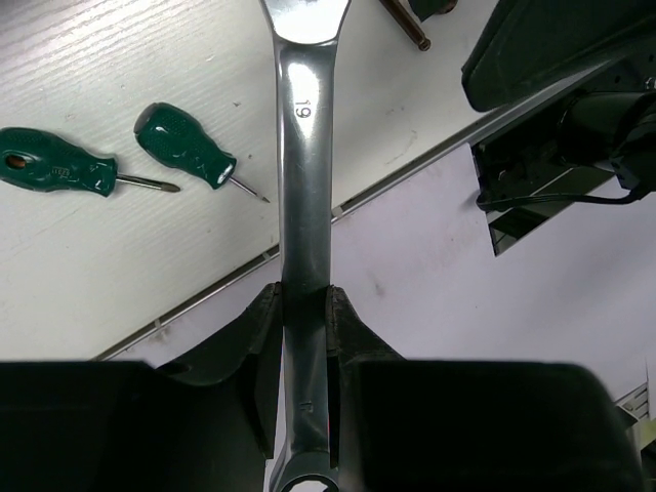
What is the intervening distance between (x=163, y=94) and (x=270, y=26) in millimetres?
154

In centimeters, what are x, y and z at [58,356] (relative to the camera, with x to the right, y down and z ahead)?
(-18.5, 7.5, 28.2)

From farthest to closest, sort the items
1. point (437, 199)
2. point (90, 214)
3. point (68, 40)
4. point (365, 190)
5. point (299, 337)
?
point (437, 199)
point (365, 190)
point (90, 214)
point (68, 40)
point (299, 337)

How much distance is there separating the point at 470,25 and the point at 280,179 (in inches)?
10.02

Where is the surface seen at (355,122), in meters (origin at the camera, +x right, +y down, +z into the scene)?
(0.026, -0.094, 0.296)

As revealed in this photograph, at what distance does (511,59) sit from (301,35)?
63 mm

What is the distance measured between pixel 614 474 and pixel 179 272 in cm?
28.9

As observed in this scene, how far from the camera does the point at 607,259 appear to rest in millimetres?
455

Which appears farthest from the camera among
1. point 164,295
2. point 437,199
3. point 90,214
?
point 437,199

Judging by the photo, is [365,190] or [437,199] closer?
[365,190]

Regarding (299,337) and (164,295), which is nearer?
(299,337)

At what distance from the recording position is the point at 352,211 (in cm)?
31.9

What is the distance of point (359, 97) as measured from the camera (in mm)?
291

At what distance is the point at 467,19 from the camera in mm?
297

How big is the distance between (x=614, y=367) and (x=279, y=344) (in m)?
0.63

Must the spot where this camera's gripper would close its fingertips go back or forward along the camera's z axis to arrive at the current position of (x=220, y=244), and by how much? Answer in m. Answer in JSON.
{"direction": "forward", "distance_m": 0.145}

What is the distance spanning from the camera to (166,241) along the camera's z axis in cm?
28.0

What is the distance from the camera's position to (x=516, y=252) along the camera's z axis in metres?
0.40

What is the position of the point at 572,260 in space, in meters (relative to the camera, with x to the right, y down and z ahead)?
(0.275, 0.012, 0.435)

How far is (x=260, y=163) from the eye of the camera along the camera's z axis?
11.16 inches

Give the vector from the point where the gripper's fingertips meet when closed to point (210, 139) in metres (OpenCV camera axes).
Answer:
(-0.063, -0.085, 0.100)

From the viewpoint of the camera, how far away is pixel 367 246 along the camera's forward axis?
1.097 ft

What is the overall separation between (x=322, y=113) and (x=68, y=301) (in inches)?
9.36

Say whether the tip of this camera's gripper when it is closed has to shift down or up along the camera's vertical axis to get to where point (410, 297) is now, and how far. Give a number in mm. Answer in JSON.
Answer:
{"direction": "down", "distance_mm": 27}

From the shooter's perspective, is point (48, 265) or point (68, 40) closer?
point (68, 40)

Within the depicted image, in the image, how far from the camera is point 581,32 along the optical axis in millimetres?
84

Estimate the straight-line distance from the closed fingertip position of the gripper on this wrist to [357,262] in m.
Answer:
0.19
